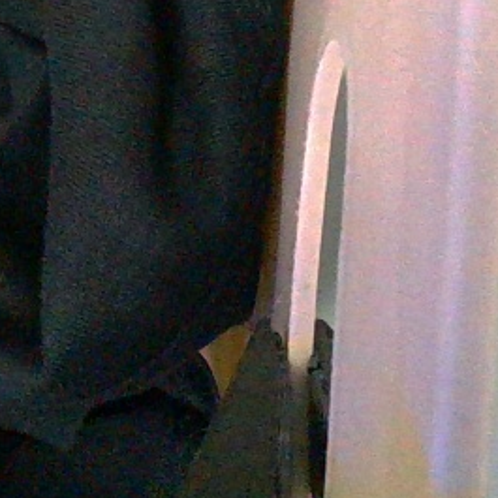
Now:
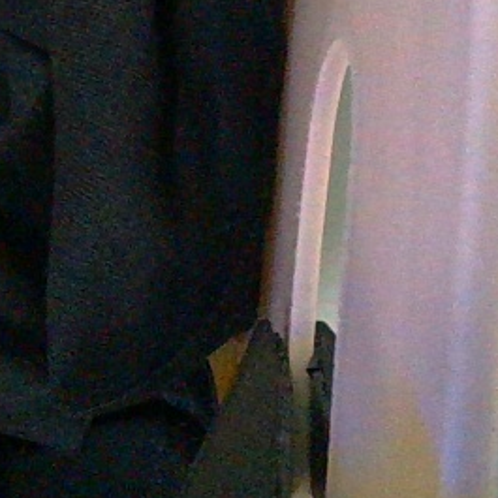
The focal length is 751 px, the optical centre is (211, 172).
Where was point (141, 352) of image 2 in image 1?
moved
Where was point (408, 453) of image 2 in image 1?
on the gripper
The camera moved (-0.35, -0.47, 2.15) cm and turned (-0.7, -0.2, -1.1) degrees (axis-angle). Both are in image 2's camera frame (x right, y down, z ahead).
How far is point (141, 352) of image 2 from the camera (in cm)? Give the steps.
Match in image 1: it moved, so can't triangulate
Depth ~ 12.1 cm
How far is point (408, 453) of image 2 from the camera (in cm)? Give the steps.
Match in image 1: it moves with the camera, so can't triangulate
Depth ~ 6.5 cm
